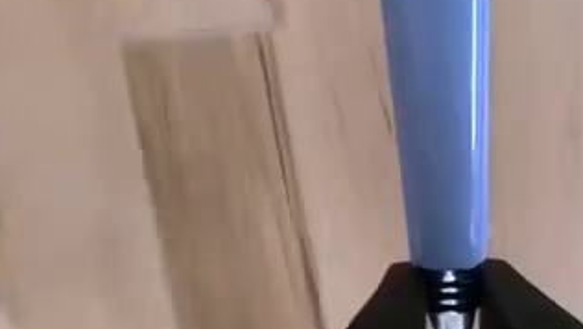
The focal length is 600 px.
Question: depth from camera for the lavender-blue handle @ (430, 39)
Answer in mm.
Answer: Around 79 mm

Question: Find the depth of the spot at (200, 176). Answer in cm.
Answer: Around 15.9 cm

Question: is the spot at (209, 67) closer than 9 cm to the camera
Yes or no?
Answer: No

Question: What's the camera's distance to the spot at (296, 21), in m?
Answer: Around 0.145 m

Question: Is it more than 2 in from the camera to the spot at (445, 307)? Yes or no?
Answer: Yes

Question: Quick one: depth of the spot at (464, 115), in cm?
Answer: Around 8.3 cm

